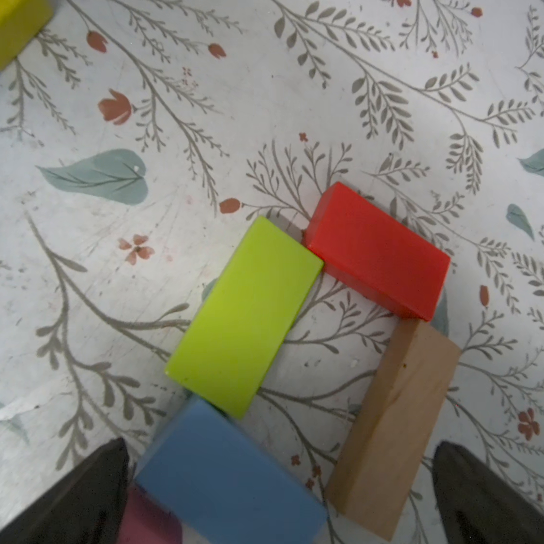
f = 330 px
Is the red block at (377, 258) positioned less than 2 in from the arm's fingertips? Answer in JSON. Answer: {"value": false}
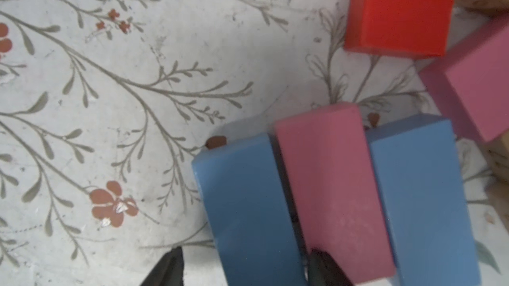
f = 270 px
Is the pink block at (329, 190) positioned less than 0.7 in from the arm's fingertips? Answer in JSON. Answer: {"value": false}
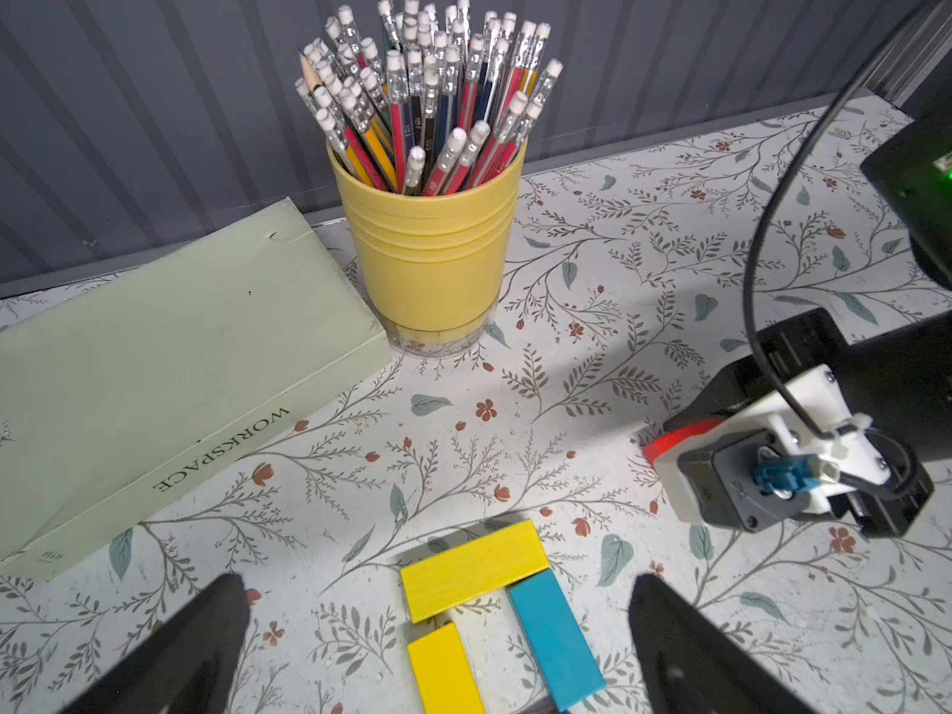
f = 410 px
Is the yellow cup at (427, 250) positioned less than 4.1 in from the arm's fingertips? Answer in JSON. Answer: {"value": false}
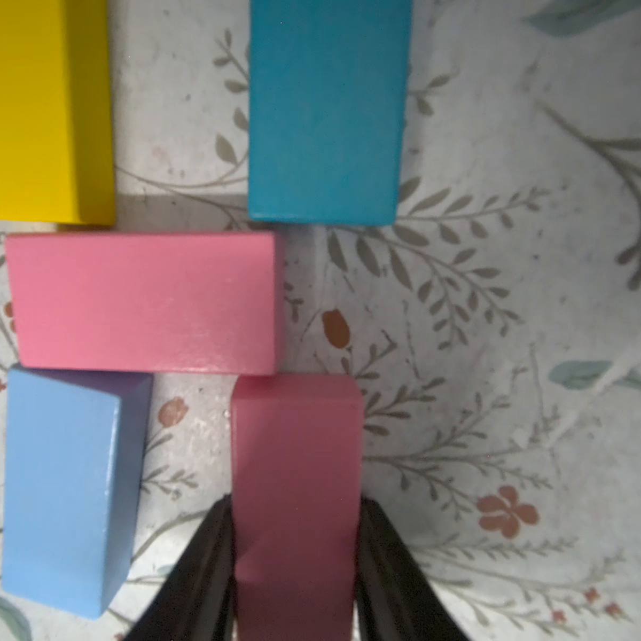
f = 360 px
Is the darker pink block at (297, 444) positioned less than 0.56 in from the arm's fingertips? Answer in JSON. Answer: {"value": false}
